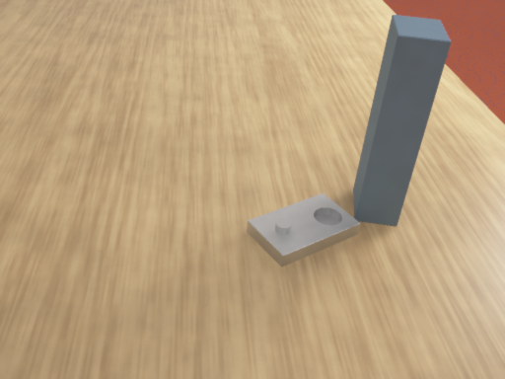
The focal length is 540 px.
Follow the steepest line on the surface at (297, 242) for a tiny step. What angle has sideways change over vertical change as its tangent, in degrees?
89°
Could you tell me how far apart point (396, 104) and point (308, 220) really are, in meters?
0.131 m
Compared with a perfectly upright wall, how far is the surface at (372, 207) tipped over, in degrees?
0°
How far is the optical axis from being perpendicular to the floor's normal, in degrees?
35°
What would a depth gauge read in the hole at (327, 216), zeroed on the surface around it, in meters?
0.009 m
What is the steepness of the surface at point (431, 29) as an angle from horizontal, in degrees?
0°
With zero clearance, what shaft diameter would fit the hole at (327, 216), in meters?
0.027 m
